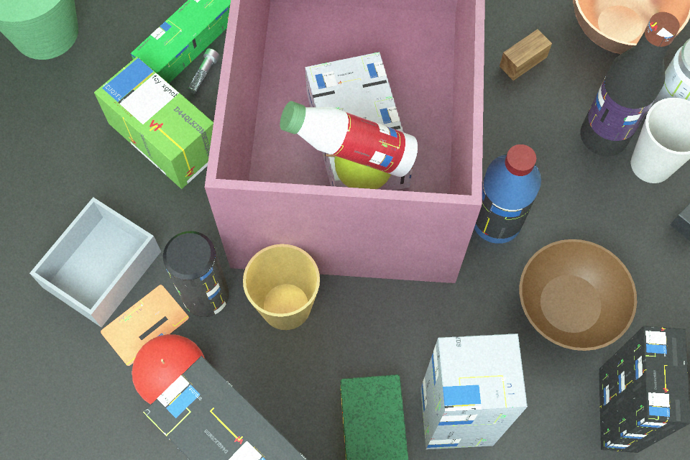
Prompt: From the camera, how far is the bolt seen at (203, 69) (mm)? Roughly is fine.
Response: Approx. 1167 mm.

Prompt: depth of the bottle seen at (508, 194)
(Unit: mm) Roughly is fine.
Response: Approx. 983 mm.

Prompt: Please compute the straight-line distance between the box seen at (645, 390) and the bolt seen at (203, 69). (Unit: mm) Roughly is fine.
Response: Approx. 647 mm.

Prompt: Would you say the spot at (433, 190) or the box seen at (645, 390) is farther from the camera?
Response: The spot at (433, 190).

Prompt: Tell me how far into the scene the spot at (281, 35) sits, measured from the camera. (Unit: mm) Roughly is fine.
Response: Approx. 1200 mm.

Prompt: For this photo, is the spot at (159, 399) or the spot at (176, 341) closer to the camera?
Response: The spot at (159, 399).

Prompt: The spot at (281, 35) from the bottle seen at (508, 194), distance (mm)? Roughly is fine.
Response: Approx. 395 mm.

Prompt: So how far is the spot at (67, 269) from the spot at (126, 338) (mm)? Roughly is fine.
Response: Approx. 110 mm.

